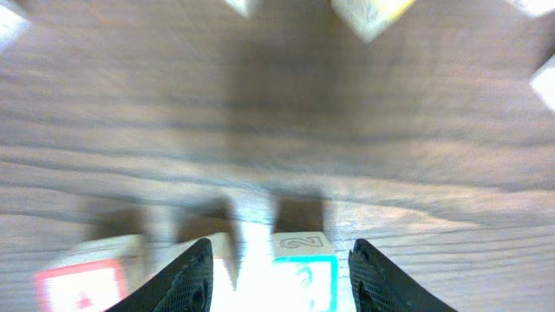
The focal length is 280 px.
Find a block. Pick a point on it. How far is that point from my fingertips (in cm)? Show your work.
Where the fingertips would meet: pixel (276, 256), depth ≈ 9.5 cm
Block: pixel (97, 273), depth ≈ 11.9 cm
Ahead = object depth - fingertip depth = 11.9 - 9.5 = 2.4 cm
Right of the fingertips ≈ -7.7 cm
Down from the fingertips ≈ 1.6 cm
Distance = √(ahead² + right² + down²) = √(2.4² + (-7.7)² + 1.6²) = 8.2 cm
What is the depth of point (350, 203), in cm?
15.5
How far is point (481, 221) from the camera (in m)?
0.16
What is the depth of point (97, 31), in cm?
13.7
